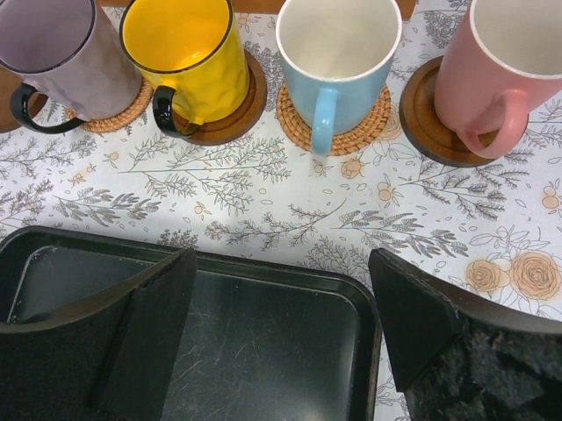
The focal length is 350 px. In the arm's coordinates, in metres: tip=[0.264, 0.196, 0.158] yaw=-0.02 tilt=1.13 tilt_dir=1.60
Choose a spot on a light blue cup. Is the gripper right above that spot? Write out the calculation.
Light blue cup: at (338, 44)
Where the gripper would land: (302, 277)
Offset right in the picture ~ 0.035 m
Offset up in the picture ~ 0.188 m
Picture right, in the arm's axes = (cos(yaw), sin(yaw)) = (cos(-0.02), sin(-0.02)) = (1.000, -0.020)
Picture up, in the arm's axes = (-sin(yaw), cos(yaw)) = (0.020, 1.000)
Move = offset right * picture right + offset up * picture up = 0.035 * (1.000, -0.020) + 0.188 * (0.020, 1.000) = (0.039, 0.187) m
New position = tip + move = (0.264, 0.196) + (0.039, 0.187) = (0.303, 0.383) m
Distance to move = sqrt(0.039**2 + 0.187**2) = 0.191 m
Lined up (within 0.02 m)? 0.191 >= 0.02, so no
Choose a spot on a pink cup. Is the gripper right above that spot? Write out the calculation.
Pink cup: at (500, 70)
Where the gripper would land: (302, 277)
Offset right in the picture ~ 0.128 m
Offset up in the picture ~ 0.117 m
Picture right, in the arm's axes = (cos(yaw), sin(yaw)) = (cos(-0.02), sin(-0.02)) = (1.000, -0.020)
Picture up, in the arm's axes = (-sin(yaw), cos(yaw)) = (0.020, 1.000)
Move = offset right * picture right + offset up * picture up = 0.128 * (1.000, -0.020) + 0.117 * (0.020, 1.000) = (0.130, 0.114) m
New position = tip + move = (0.264, 0.196) + (0.130, 0.114) = (0.394, 0.310) m
Distance to move = sqrt(0.130**2 + 0.114**2) = 0.173 m
Lined up (within 0.02 m)? 0.173 >= 0.02, so no
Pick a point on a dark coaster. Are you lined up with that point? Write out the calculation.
Dark coaster: at (221, 132)
Where the gripper would land: (302, 277)
Offset right in the picture ~ -0.075 m
Offset up in the picture ~ 0.137 m
Picture right, in the arm's axes = (cos(yaw), sin(yaw)) = (cos(-0.02), sin(-0.02)) = (1.000, -0.020)
Picture up, in the arm's axes = (-sin(yaw), cos(yaw)) = (0.020, 1.000)
Move = offset right * picture right + offset up * picture up = -0.075 * (1.000, -0.020) + 0.137 * (0.020, 1.000) = (-0.072, 0.139) m
New position = tip + move = (0.264, 0.196) + (-0.072, 0.139) = (0.192, 0.335) m
Distance to move = sqrt((-0.072)**2 + 0.139**2) = 0.157 m
Lined up (within 0.02 m)? 0.157 >= 0.02, so no
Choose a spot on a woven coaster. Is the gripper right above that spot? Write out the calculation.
Woven coaster: at (352, 140)
Where the gripper would land: (302, 277)
Offset right in the picture ~ 0.047 m
Offset up in the picture ~ 0.124 m
Picture right, in the arm's axes = (cos(yaw), sin(yaw)) = (cos(-0.02), sin(-0.02)) = (1.000, -0.020)
Picture up, in the arm's axes = (-sin(yaw), cos(yaw)) = (0.020, 1.000)
Move = offset right * picture right + offset up * picture up = 0.047 * (1.000, -0.020) + 0.124 * (0.020, 1.000) = (0.049, 0.123) m
New position = tip + move = (0.264, 0.196) + (0.049, 0.123) = (0.313, 0.319) m
Distance to move = sqrt(0.049**2 + 0.123**2) = 0.132 m
Lined up (within 0.02 m)? 0.132 >= 0.02, so no
